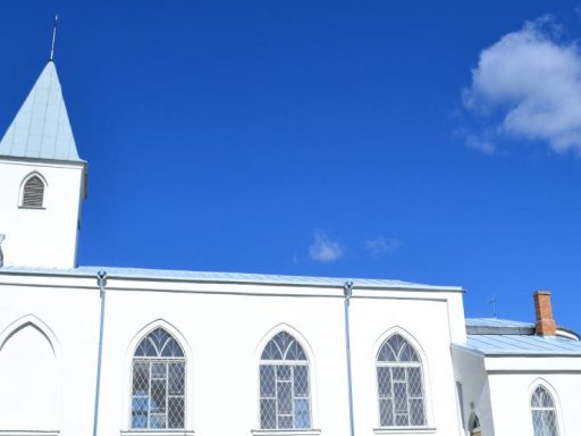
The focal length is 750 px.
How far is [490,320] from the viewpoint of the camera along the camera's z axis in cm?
2830

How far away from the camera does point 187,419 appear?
19.2m

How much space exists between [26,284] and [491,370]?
41.2 ft

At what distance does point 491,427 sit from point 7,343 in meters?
12.8

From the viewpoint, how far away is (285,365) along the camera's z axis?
2066 cm

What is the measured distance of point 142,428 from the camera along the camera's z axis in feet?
61.9

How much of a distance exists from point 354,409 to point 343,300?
10.2ft

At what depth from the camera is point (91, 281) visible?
779 inches

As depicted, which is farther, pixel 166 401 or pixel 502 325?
pixel 502 325

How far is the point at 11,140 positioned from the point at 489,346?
16066 millimetres

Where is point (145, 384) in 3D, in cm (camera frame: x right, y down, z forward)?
(-372, 428, 1943)

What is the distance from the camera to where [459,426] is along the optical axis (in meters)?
21.1

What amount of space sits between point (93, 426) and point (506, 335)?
13871mm

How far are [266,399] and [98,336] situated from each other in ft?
15.4

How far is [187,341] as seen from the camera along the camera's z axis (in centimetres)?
1997

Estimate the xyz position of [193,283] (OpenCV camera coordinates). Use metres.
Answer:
(-2.63, 1.78, 20.47)

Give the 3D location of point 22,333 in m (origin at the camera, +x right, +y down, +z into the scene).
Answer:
(-6.74, 2.90, 19.06)

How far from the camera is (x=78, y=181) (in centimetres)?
2394

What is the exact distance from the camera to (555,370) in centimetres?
2133

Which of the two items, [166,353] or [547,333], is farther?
[547,333]

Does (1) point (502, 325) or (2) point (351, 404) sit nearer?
(2) point (351, 404)
